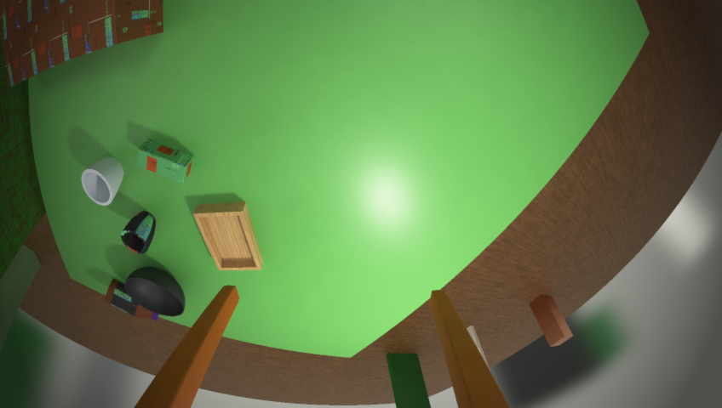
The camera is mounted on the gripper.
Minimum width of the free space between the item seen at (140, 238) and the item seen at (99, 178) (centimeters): 4.2
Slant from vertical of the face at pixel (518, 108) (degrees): 90
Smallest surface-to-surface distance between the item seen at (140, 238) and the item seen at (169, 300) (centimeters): 7.0
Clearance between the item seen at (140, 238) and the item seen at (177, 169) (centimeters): 9.2
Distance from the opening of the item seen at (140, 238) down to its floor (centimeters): 4.6
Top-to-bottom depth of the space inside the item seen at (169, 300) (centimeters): 4.6
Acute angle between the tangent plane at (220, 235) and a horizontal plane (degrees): 0
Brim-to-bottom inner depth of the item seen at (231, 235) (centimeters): 1.3
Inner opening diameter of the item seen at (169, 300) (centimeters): 12.0
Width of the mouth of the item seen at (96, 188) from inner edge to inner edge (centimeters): 4.8
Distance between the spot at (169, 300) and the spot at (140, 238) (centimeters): 18.6
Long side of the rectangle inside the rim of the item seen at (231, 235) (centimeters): 10.4
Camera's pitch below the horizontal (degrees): 51
